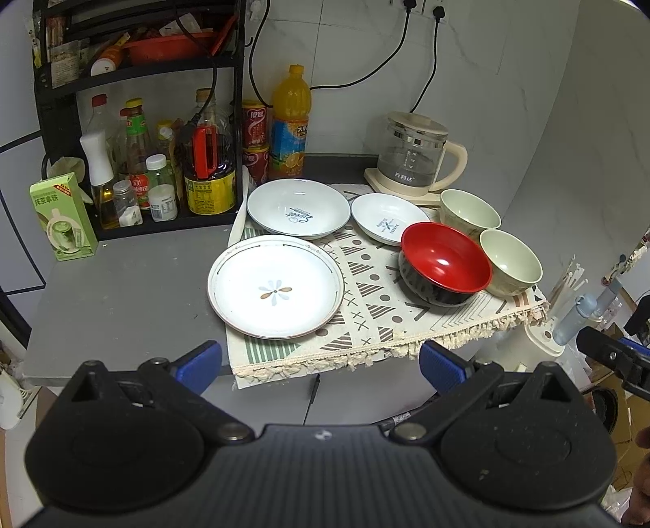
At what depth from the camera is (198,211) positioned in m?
0.535

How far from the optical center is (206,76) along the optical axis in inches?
20.13

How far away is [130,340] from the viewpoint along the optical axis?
365mm

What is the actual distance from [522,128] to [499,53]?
338mm

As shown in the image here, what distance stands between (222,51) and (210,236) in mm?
336

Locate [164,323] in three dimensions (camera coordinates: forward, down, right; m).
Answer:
(0.398, 0.078, -0.231)

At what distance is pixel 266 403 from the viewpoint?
20.75 inches

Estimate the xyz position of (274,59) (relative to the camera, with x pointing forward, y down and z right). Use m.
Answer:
(0.541, -0.462, -0.104)

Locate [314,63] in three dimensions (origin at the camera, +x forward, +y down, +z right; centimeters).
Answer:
(57.1, -46.9, -1.7)

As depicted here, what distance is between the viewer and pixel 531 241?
1063mm

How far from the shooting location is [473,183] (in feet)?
3.259

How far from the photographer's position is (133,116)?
1.359 feet

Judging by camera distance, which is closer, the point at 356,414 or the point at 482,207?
the point at 482,207

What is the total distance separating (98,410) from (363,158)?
0.823 meters

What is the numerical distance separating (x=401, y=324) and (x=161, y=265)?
0.411 m

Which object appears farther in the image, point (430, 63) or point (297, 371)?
point (430, 63)

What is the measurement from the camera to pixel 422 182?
0.671 metres

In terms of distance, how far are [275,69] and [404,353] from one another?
0.628 m

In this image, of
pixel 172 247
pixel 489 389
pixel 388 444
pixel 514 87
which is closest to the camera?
pixel 388 444

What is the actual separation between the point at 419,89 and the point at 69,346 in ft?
3.114

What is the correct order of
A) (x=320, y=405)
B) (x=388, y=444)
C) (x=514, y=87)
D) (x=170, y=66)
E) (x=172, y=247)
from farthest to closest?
(x=514, y=87)
(x=320, y=405)
(x=172, y=247)
(x=170, y=66)
(x=388, y=444)

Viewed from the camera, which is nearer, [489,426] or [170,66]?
[489,426]

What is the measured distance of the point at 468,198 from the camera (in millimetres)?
657
